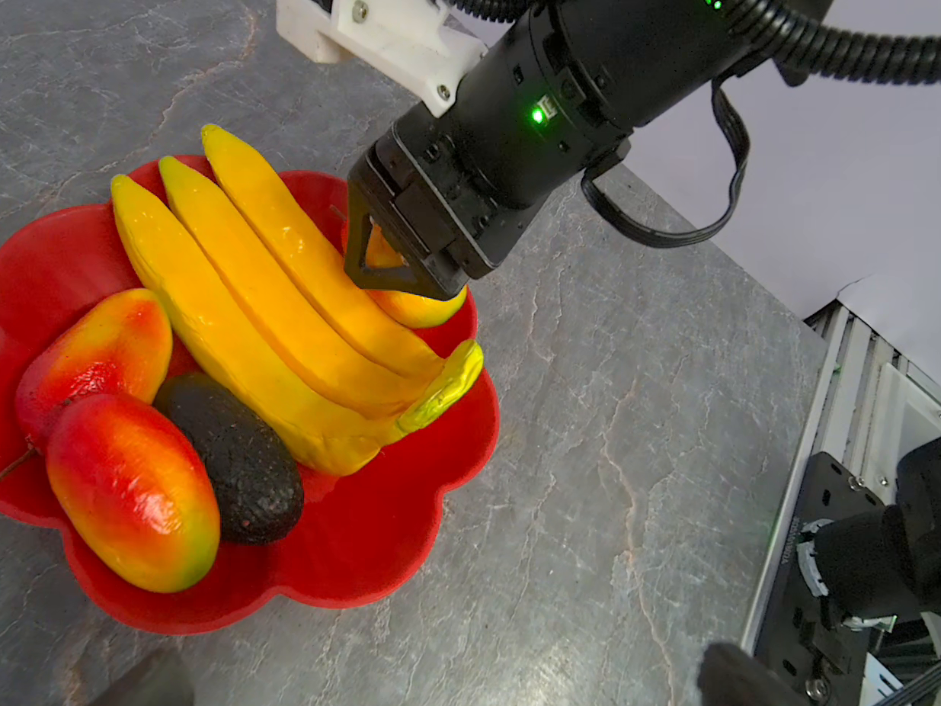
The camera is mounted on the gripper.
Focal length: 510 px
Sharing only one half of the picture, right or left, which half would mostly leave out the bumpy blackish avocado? Right.
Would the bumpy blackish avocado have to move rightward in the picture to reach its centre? Yes.
